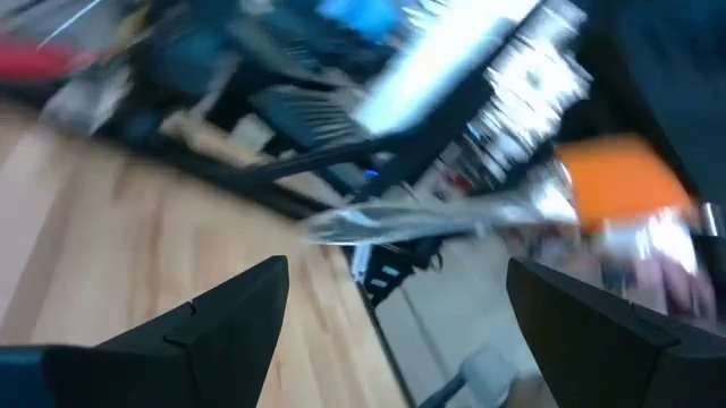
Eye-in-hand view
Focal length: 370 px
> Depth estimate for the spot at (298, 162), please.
The spot at (298, 162) has a depth from the camera of 0.563 m.
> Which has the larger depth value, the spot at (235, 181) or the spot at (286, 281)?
Of the spot at (235, 181) and the spot at (286, 281), the one sitting further away is the spot at (235, 181).
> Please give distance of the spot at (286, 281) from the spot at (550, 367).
The Euclidean distance from the spot at (286, 281) to the spot at (550, 367) measures 0.071 m.
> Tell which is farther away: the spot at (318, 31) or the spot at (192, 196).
From the camera's viewpoint, the farther of the spot at (318, 31) and the spot at (192, 196) is the spot at (318, 31).
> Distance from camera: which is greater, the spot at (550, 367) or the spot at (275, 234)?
As for the spot at (550, 367) and the spot at (275, 234), the farther away is the spot at (275, 234).
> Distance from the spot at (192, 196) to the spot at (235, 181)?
The spot at (235, 181) and the spot at (192, 196) are 0.075 m apart.
